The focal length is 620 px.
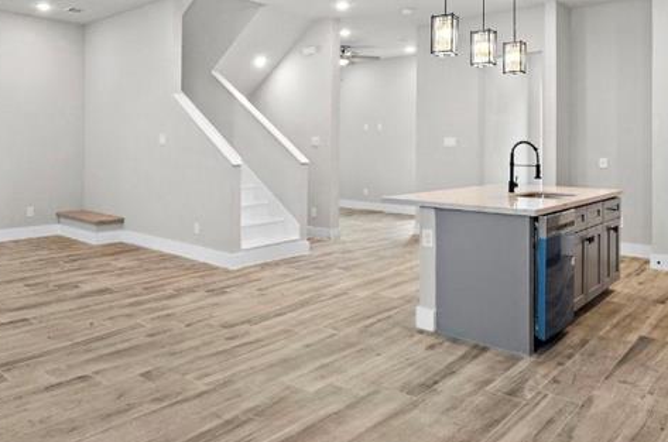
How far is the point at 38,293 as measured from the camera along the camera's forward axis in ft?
16.2

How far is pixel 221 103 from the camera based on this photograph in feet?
25.8

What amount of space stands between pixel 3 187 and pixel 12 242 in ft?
2.24

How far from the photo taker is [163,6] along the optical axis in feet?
21.3

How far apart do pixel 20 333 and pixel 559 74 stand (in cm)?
618

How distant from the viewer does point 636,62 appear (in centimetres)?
709

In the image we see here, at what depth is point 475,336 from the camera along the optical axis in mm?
4154

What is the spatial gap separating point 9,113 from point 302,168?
145 inches

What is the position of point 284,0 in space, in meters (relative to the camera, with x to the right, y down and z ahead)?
(-0.59, -2.57, 6.93)

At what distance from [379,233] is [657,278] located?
11.2ft

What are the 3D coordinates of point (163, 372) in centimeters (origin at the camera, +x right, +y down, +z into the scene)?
(-95, 81, 345)

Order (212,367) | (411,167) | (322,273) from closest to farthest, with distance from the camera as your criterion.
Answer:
(212,367)
(322,273)
(411,167)

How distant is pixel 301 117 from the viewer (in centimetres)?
877

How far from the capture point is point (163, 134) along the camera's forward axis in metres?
6.72

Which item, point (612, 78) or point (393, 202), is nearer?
point (393, 202)

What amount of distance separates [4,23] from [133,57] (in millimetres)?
1673

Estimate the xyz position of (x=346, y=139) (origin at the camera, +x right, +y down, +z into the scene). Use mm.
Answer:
(192, -1622, 12037)

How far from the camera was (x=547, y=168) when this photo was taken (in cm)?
747

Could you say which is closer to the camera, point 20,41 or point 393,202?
point 393,202

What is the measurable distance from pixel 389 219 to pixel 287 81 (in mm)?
2980

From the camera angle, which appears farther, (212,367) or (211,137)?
(211,137)

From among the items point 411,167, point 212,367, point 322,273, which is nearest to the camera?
point 212,367

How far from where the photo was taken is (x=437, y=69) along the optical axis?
8177 millimetres
